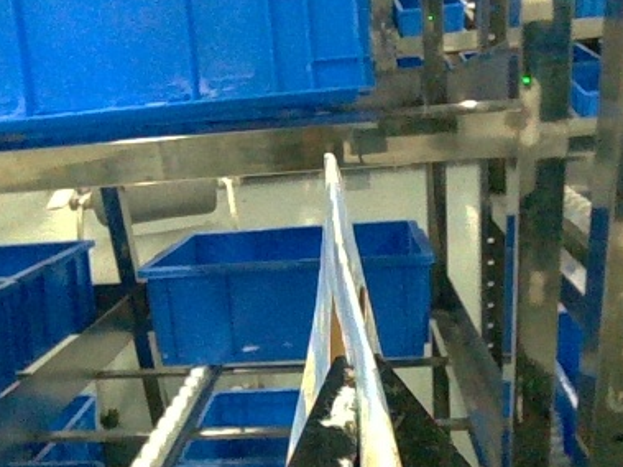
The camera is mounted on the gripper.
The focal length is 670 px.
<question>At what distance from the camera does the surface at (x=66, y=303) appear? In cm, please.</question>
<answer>around 125.2 cm</answer>
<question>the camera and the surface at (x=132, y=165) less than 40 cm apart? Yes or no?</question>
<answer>no</answer>
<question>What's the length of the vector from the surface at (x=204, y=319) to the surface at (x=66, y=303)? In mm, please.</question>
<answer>around 372 mm</answer>
